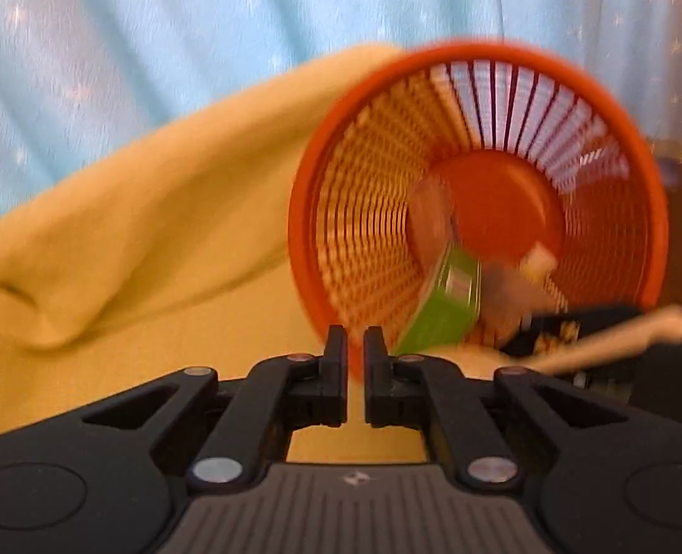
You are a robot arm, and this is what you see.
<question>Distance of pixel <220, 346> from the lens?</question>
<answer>Somewhere near 0.450 m.</answer>
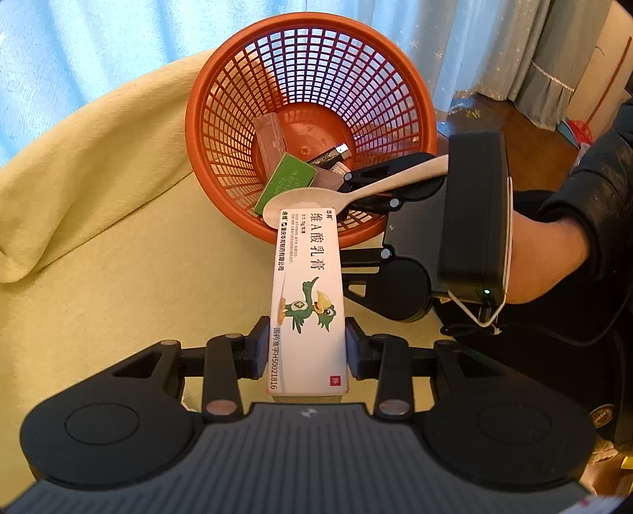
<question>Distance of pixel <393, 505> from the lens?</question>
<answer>Somewhere near 0.037 m.</answer>
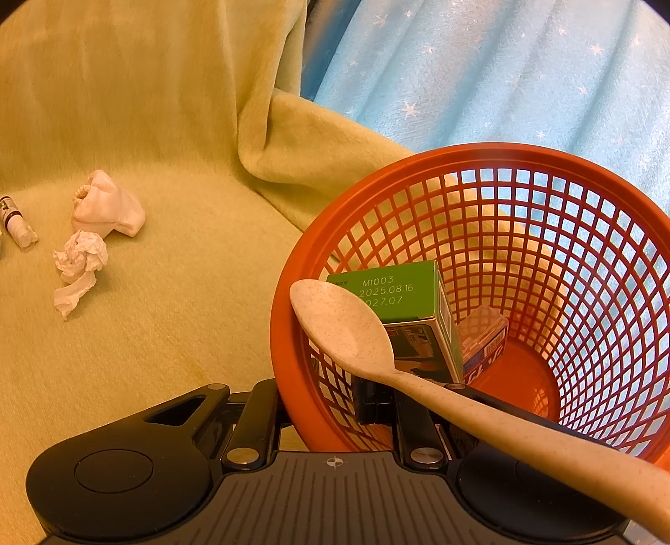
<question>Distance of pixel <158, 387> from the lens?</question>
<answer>Somewhere near 0.197 m.</answer>
